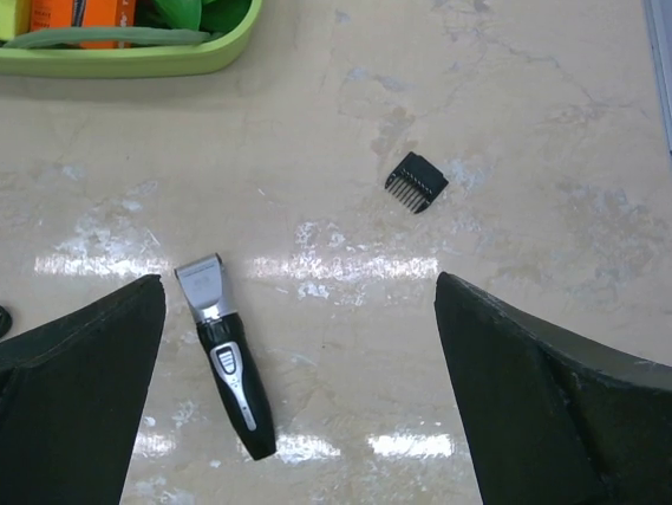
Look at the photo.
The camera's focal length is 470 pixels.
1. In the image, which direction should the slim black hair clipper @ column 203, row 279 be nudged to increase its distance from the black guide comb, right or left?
left
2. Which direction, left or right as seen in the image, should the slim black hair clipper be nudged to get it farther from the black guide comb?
left
